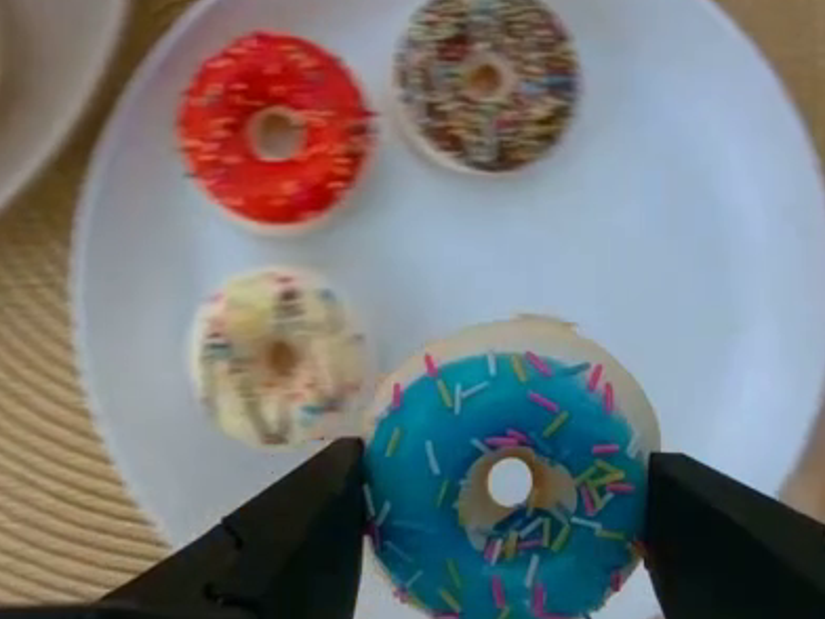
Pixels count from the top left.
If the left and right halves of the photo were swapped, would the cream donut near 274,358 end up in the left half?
No.
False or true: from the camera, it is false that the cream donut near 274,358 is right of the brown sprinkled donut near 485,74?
True.
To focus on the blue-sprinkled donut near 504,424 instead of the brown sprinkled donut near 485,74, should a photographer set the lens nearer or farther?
Nearer.
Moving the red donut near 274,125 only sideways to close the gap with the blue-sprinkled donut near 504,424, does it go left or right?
Right.
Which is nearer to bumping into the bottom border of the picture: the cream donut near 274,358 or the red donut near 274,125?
The cream donut.
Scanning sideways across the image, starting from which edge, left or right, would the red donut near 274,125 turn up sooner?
Left.
